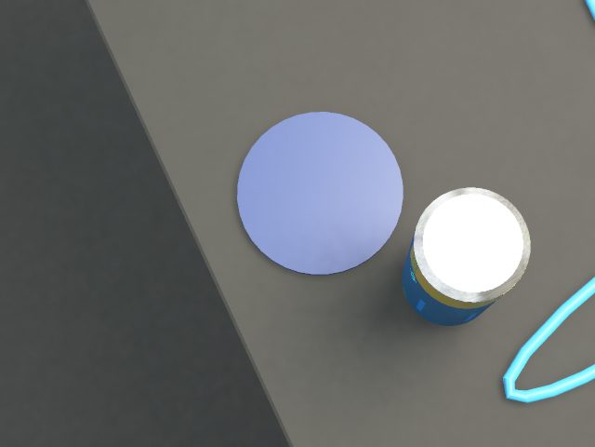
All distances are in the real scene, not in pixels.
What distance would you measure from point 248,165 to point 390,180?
85mm

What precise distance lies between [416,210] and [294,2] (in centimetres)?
14.9

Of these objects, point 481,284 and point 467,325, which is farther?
point 467,325

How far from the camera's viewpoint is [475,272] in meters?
0.471

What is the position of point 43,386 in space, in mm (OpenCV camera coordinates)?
(-304, 194, 1249)

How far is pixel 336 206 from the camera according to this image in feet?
2.010

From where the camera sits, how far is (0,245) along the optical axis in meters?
1.283

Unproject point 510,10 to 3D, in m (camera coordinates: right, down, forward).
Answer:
(0.129, -0.129, 0.633)

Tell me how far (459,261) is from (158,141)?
233 mm

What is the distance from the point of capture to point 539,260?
0.604 m

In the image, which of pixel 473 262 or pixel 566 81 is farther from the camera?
pixel 566 81

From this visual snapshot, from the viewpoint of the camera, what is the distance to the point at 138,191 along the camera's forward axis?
1.286m

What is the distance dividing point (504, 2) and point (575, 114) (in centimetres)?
8.1

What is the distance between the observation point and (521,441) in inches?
23.08

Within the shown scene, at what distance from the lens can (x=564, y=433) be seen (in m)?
0.586

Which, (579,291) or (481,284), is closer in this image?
(481,284)

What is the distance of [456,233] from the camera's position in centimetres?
47.5
